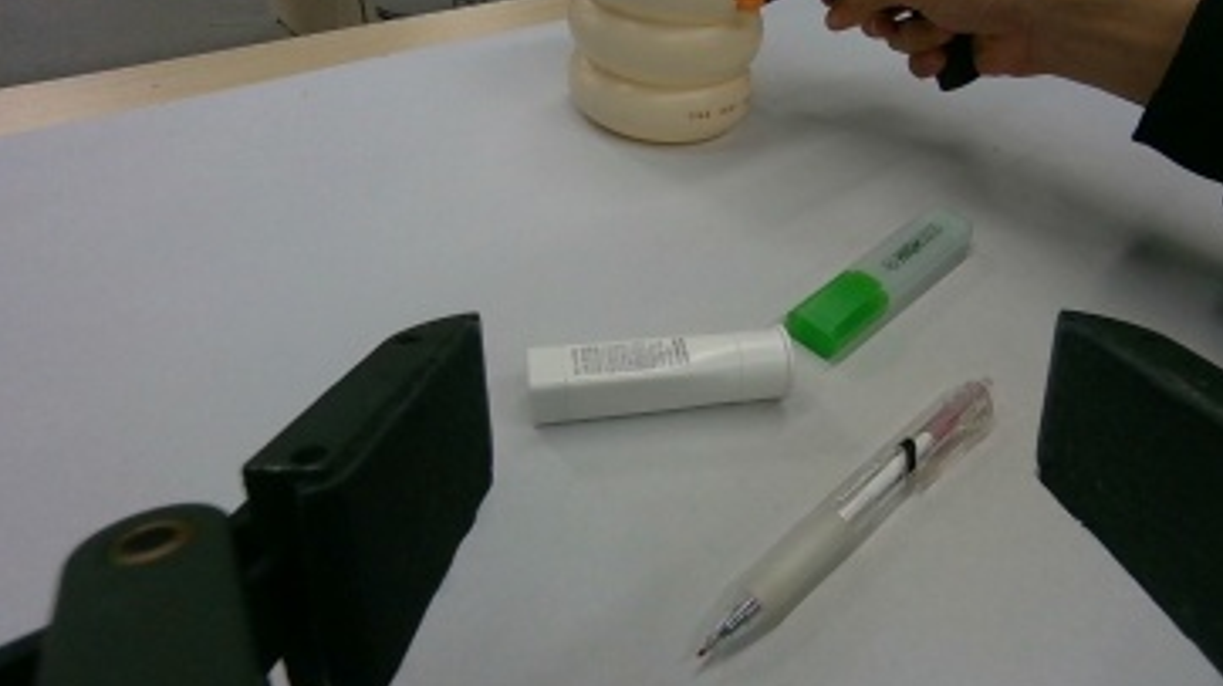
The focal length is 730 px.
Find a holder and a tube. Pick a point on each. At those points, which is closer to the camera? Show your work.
Holder: pixel (663, 18), depth ≈ 35.0 cm
Tube: pixel (657, 373), depth ≈ 24.0 cm
Comparison: 24.0 < 35.0
Answer: tube
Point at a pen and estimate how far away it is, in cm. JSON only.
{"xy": [856, 511], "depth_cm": 23.2}
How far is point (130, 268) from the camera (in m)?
0.27
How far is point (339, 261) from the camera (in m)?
0.29
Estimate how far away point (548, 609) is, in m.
0.20
